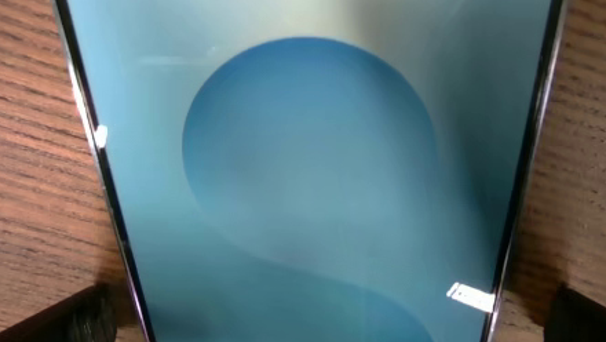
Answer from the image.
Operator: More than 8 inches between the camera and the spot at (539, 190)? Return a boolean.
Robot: false
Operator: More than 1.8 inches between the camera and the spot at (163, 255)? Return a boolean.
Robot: true
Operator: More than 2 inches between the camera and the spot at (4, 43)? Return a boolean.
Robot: true
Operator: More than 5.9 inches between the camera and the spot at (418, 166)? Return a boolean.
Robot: false
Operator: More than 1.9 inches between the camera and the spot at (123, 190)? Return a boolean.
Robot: true
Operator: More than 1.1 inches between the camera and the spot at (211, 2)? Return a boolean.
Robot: true
